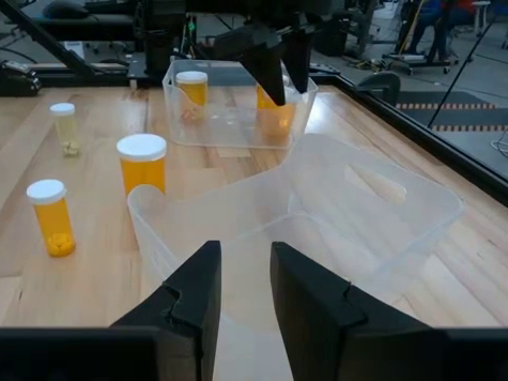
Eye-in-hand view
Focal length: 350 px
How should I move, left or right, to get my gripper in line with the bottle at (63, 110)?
Left.
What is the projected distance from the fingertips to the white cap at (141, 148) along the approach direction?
0.214 m.
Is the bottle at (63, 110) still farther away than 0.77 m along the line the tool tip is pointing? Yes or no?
No.
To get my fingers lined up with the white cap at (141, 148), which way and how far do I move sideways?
0.078 m to the left.
